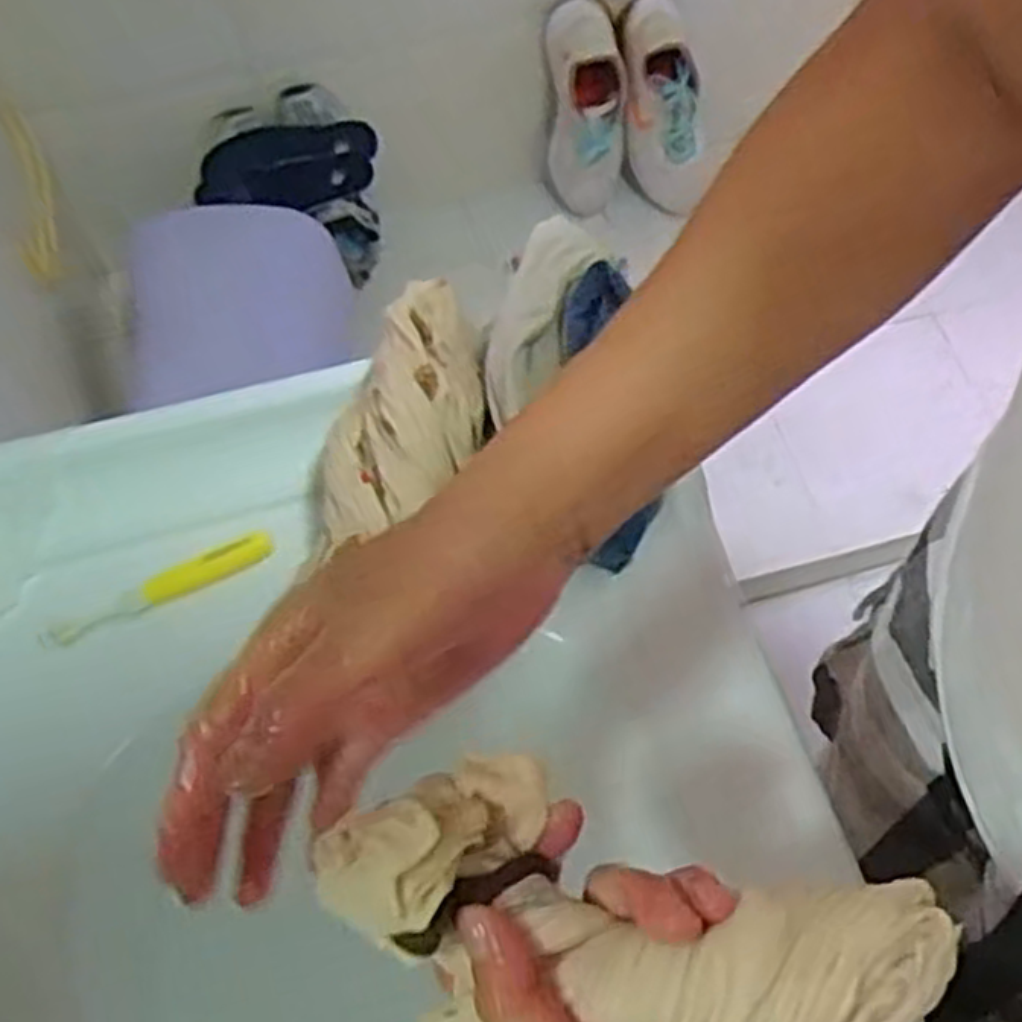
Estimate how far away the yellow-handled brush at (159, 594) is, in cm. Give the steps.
Edges: (46, 639), (273, 542)
Physical span across the view ≈ 13.0 cm
Span in pixels = √((273 − 46)² + (639 − 542)²) = 247 px
Focal length ≈ 1080 px
Depth = focal length × physical span ÷ span in pixels = 1080 × 13.0 ÷ 247 = 56.8 cm
